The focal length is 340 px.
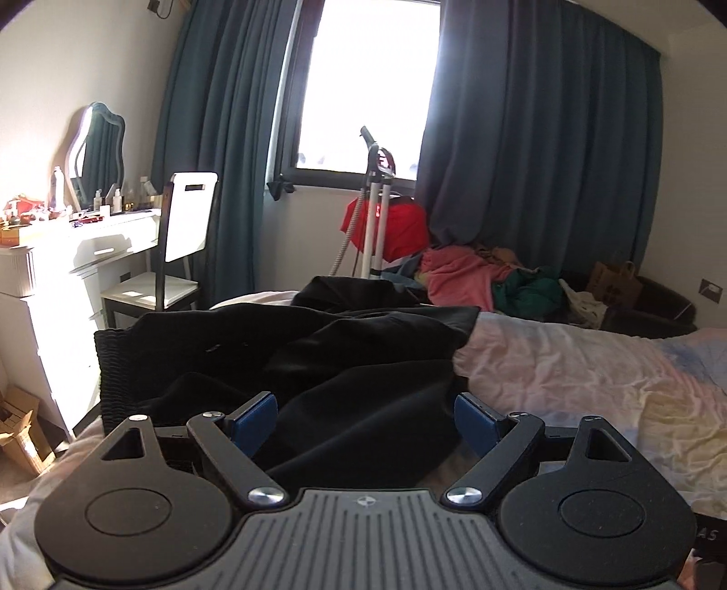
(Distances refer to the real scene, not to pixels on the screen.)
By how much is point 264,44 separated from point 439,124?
3.632 ft

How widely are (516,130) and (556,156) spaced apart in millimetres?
277

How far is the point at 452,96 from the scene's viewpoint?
4.900 ft

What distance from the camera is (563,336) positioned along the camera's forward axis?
2.480ft

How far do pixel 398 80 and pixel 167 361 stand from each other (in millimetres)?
1901

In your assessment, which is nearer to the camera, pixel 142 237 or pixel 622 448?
pixel 622 448

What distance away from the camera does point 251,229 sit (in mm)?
1756

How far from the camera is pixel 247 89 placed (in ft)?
4.87

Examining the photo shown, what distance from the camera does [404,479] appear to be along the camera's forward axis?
1.025ft

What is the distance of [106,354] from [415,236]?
130.3 centimetres

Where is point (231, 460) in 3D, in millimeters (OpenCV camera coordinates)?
(-34, 34, 73)

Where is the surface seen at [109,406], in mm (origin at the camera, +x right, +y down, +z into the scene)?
(-320, 108, 318)

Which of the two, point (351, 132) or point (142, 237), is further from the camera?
point (351, 132)

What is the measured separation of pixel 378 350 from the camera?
0.47 metres

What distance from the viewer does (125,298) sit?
1245 mm

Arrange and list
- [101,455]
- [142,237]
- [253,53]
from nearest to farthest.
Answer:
[101,455]
[142,237]
[253,53]

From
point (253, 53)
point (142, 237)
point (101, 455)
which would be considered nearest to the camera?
point (101, 455)

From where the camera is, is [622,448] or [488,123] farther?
[488,123]

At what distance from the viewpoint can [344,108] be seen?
1680 mm

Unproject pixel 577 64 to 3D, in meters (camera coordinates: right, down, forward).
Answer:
(1.237, -1.515, 1.301)

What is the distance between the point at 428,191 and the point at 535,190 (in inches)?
24.65

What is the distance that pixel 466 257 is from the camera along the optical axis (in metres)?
1.58

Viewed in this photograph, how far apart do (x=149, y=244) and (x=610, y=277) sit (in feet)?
7.68
